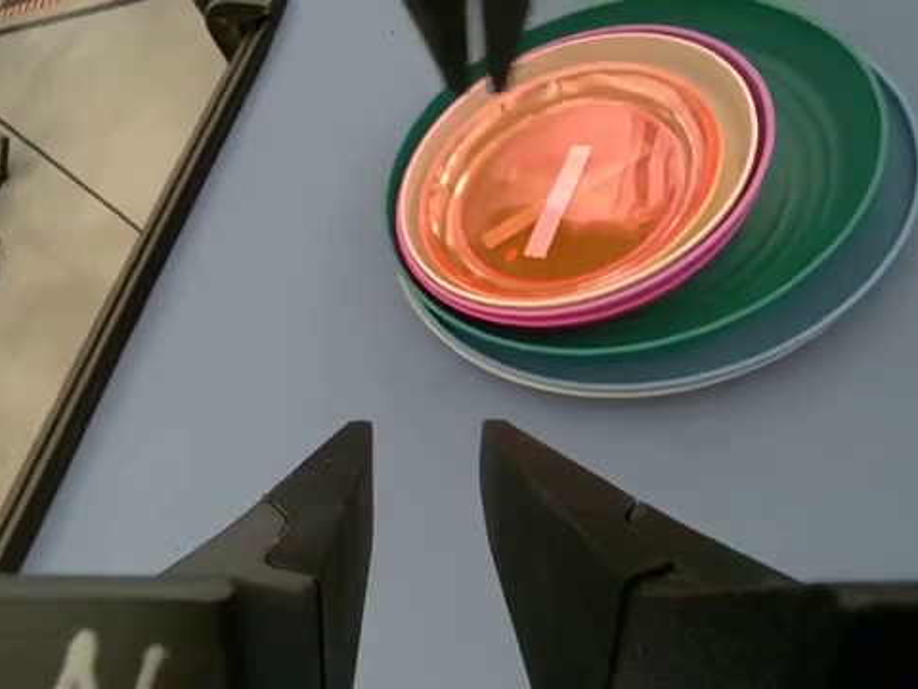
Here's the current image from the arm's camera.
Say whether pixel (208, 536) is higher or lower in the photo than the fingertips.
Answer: Lower.
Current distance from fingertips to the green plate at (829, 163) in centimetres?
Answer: About 29.3 cm.
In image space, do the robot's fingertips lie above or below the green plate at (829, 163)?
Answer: Below.
